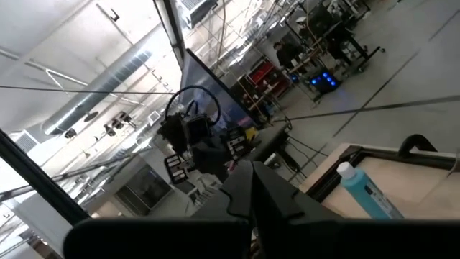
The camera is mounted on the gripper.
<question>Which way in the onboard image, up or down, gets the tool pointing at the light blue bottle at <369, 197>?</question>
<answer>Down</answer>
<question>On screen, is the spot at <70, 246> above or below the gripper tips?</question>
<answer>Below</answer>
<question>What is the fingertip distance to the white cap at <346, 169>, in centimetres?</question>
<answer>40.1 cm</answer>
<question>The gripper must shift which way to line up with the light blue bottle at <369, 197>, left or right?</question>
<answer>Right</answer>
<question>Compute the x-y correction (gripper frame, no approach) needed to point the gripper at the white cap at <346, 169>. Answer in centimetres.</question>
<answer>Right by 21.1 cm, then down by 17.0 cm</answer>
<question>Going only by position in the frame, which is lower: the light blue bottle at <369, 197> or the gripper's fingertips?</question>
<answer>The light blue bottle at <369, 197></answer>
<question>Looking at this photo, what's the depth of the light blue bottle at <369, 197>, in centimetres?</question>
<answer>43.5 cm</answer>
